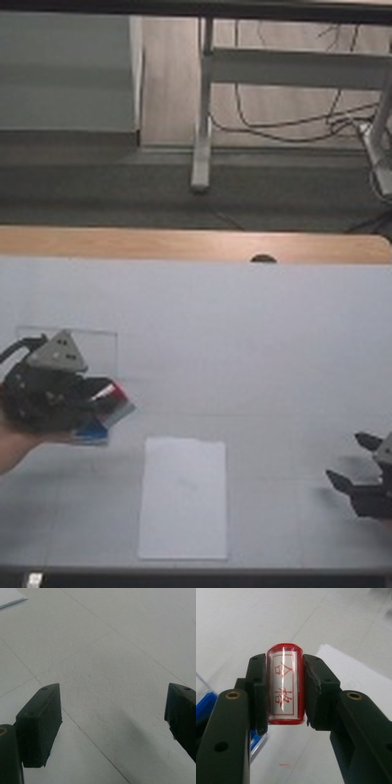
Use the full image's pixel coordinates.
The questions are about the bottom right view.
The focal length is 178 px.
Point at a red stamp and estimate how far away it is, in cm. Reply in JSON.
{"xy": [285, 686], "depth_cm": 10.3}
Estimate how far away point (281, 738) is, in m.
0.208
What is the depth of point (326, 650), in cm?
26.0
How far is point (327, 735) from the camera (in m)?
0.212
